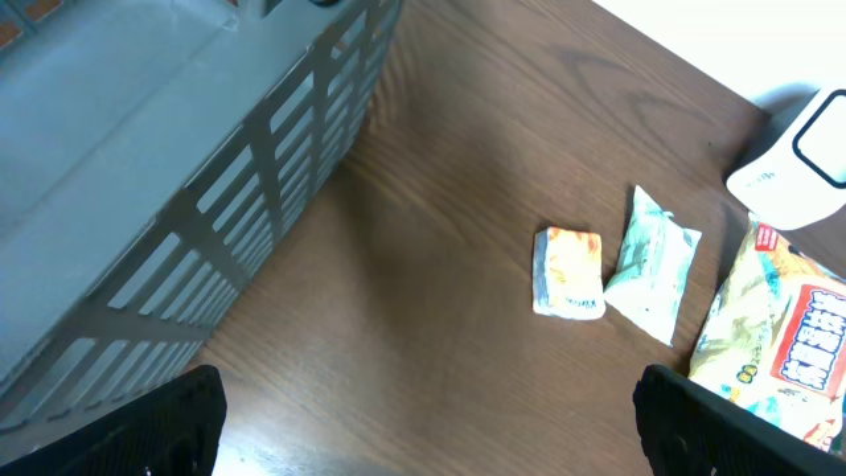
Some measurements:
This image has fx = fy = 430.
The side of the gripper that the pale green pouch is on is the right.
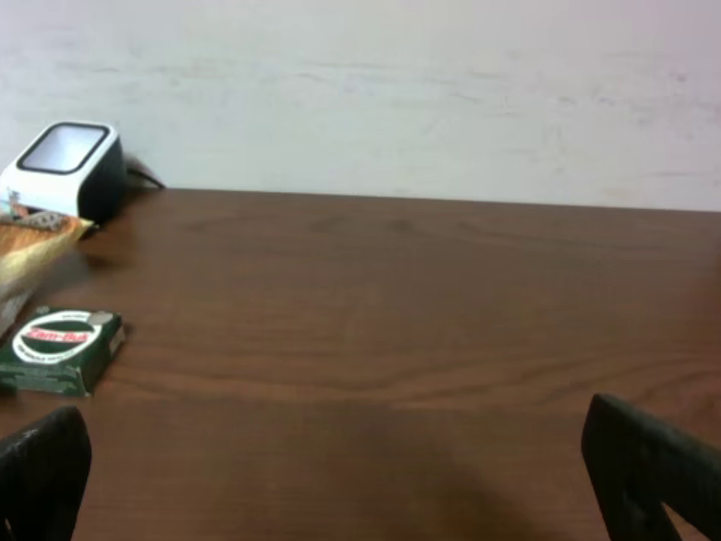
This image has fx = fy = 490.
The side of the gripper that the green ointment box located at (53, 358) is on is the left.
